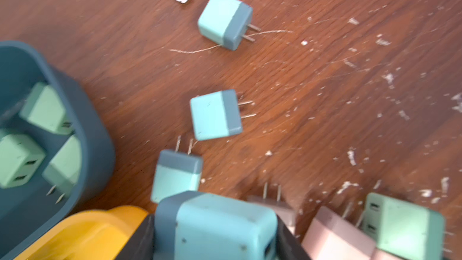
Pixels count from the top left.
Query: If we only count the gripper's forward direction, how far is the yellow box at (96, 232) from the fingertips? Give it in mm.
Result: 65
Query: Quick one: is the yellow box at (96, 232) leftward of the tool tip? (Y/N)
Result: Y
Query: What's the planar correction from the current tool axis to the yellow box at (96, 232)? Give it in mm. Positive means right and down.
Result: -115, 112
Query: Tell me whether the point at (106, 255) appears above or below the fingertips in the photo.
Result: below
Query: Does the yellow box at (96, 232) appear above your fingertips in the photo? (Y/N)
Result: N
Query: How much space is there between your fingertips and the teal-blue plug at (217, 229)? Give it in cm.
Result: 3.6
